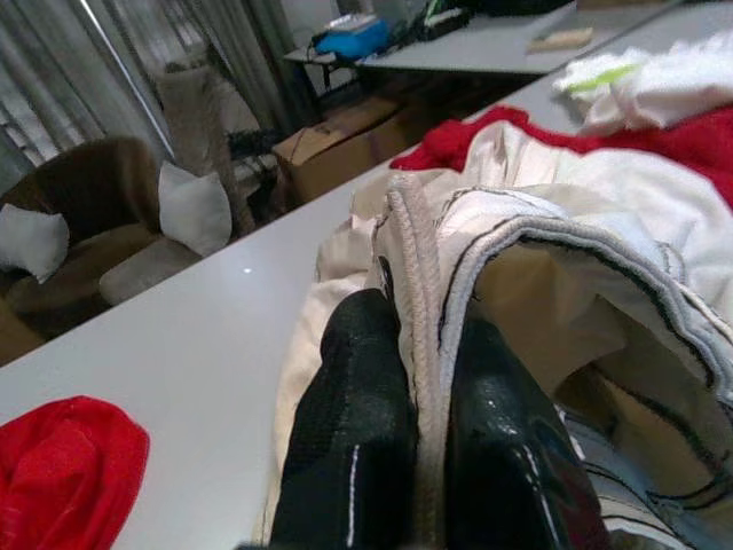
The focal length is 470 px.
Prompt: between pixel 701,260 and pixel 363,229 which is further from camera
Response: pixel 363,229

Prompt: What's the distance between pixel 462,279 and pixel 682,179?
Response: about 371 mm

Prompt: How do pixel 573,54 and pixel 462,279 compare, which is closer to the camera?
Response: pixel 462,279

